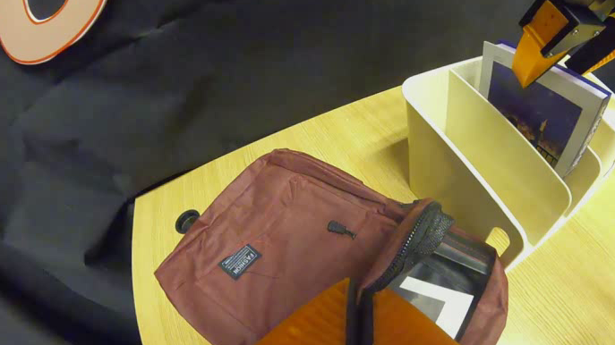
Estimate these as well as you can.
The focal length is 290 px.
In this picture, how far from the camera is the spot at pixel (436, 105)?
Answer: Around 35.5 cm
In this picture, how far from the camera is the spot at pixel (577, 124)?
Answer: Around 18.2 cm
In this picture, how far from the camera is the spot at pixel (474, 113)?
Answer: Around 31.6 cm
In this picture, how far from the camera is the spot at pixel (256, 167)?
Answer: Around 39.0 cm
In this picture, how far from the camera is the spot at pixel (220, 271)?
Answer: Around 31.6 cm
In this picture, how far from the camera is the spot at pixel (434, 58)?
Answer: Around 54.1 cm
